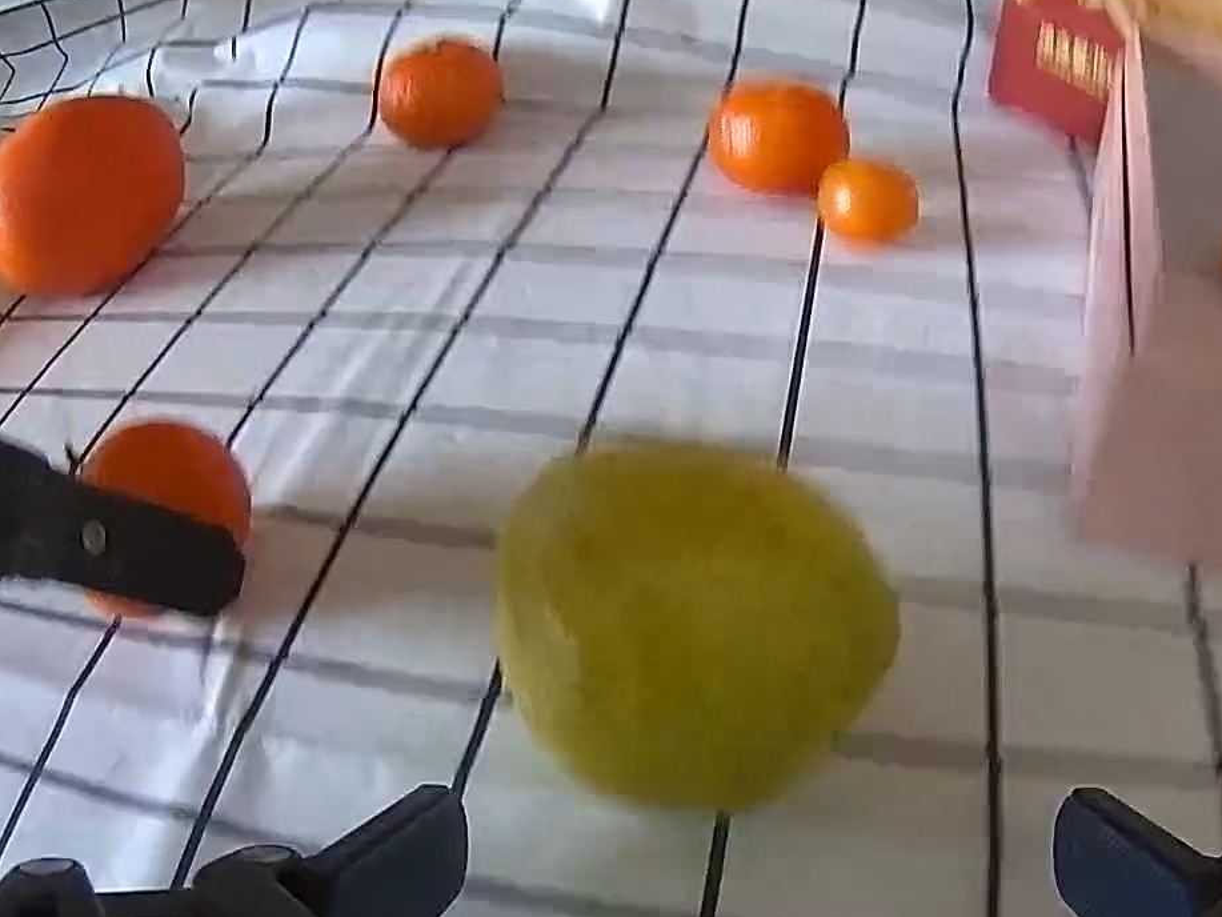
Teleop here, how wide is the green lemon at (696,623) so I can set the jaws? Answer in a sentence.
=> A grasp on the green lemon at (696,623) requires a jaw opening of about 5.7 centimeters.
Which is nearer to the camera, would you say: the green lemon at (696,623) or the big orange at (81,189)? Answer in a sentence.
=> Looking at the green lemon at (696,623) and the big orange at (81,189), the camera sits closer to the green lemon.
